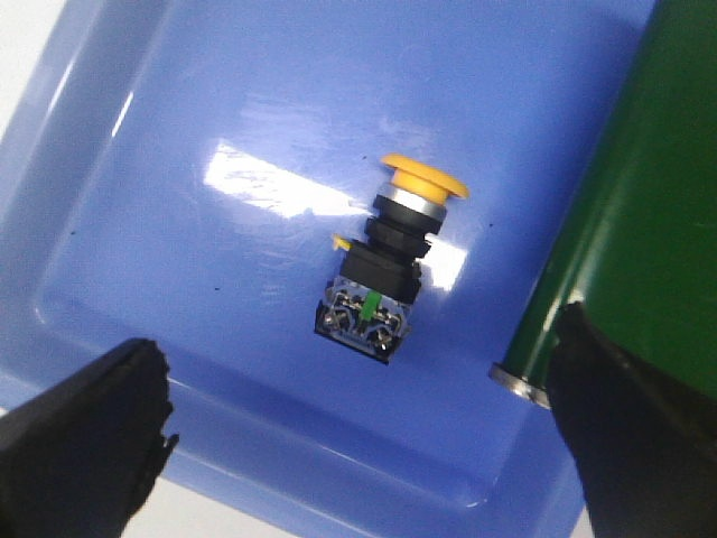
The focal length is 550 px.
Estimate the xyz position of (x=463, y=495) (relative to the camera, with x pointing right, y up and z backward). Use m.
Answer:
(0.047, -0.114, -0.250)

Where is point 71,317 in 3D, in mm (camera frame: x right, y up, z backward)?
(-126, -32, -242)

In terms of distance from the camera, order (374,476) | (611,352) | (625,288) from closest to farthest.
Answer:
1. (611,352)
2. (625,288)
3. (374,476)

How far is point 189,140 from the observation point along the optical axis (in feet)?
0.796

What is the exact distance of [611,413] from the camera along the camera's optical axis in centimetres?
8.5

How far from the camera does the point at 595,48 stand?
24.4 cm

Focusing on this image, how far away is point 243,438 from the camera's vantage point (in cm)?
23.7

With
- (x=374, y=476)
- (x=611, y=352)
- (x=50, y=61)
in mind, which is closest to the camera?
(x=611, y=352)

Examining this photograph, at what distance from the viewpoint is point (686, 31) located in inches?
7.16

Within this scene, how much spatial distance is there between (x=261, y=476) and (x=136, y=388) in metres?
0.156

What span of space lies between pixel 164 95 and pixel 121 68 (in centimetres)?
1.9

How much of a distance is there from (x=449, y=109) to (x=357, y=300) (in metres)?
0.096

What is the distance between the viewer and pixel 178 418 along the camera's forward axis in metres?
0.236

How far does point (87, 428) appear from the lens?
7.6cm

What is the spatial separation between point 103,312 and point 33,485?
19.3cm

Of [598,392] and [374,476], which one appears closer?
[598,392]

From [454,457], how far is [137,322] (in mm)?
153

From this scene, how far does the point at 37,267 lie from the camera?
23.8 cm

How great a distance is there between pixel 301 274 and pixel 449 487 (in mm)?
117

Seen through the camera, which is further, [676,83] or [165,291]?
[165,291]

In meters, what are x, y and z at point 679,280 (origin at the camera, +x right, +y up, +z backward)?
(0.105, -0.012, -0.182)

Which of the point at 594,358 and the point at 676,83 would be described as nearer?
the point at 594,358

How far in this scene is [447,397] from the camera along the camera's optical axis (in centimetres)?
24.8
